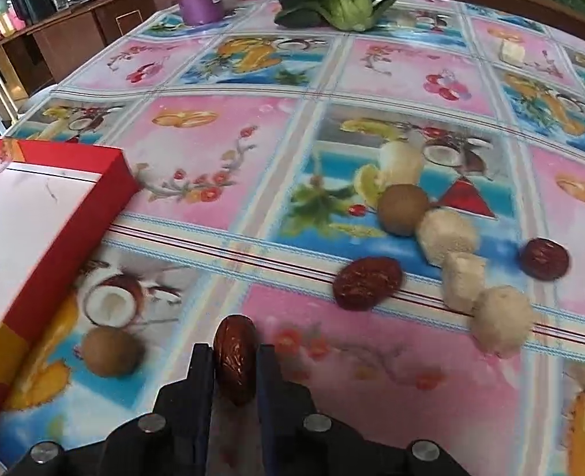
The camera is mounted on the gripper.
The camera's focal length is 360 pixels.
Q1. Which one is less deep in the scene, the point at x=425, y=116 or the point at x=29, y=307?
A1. The point at x=29, y=307, by the look of it.

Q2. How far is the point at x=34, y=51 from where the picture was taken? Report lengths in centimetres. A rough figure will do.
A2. It's about 143 centimetres away.

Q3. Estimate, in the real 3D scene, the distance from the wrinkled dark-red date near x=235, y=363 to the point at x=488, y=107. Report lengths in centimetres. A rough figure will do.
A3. They're about 26 centimetres apart.

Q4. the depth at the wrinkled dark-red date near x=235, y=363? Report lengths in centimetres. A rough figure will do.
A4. Around 11 centimetres.

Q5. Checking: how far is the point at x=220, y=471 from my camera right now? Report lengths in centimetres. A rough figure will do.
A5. Around 10 centimetres.

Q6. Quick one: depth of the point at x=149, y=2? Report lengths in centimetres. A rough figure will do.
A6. That's 111 centimetres.

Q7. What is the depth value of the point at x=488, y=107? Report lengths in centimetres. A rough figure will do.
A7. That's 23 centimetres.

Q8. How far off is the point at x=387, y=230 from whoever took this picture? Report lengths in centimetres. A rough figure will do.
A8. About 16 centimetres from the camera.

